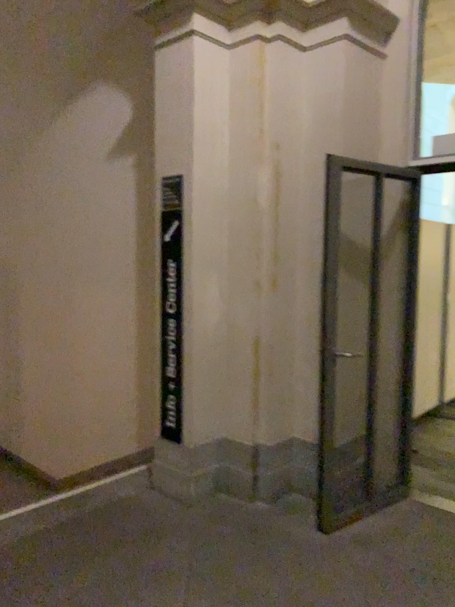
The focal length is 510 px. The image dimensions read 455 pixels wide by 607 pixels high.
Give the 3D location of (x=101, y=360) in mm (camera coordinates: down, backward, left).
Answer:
(518, -4496, 1118)

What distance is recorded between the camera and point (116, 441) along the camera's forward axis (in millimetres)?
4445

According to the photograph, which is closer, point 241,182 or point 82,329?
point 241,182

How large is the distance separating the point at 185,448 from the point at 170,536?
577mm

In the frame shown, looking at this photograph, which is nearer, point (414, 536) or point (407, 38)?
point (414, 536)

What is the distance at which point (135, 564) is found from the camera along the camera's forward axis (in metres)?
2.60

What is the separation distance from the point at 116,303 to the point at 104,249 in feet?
1.61

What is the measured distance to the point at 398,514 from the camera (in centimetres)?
312

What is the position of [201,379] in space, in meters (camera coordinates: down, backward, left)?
(0.50, -3.31, 0.18)

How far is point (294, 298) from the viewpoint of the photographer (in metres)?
3.28

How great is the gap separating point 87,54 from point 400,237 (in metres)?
2.97

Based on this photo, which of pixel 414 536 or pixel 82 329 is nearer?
pixel 414 536

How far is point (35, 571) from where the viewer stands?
99.8 inches

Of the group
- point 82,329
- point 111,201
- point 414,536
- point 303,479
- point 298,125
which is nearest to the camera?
point 414,536

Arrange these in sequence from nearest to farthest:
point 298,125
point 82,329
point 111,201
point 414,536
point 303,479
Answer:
point 414,536, point 298,125, point 303,479, point 111,201, point 82,329

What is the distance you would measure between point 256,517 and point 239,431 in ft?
1.75

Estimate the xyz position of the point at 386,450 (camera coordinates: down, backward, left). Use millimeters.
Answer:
(1009, -3453, -1070)

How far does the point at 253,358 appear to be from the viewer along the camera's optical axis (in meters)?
3.26

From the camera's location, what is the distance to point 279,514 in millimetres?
3117

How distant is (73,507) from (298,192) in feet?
7.97

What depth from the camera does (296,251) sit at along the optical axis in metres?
3.24

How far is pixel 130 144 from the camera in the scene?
161 inches

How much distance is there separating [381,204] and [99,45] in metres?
2.65
